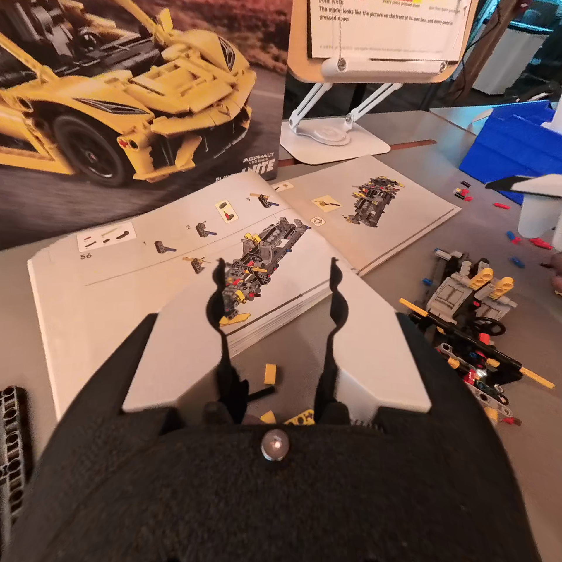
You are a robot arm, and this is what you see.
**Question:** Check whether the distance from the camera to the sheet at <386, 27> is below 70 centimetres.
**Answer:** yes

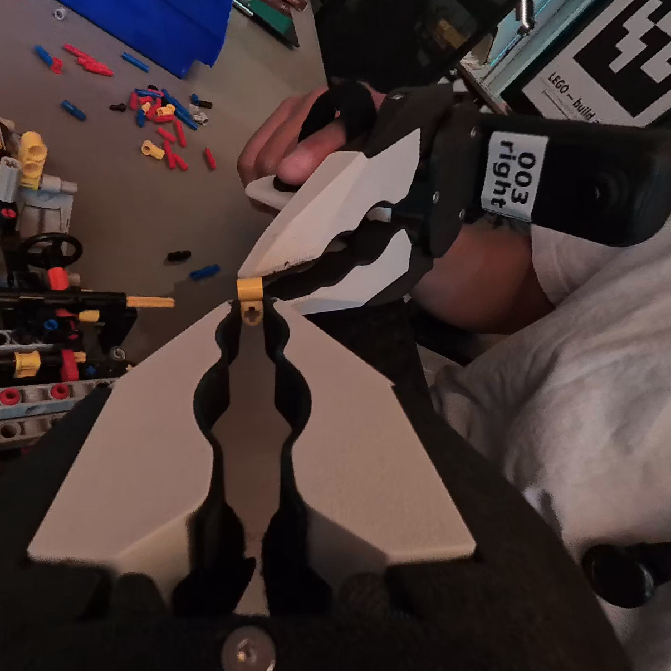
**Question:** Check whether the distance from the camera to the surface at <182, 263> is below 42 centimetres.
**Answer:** yes

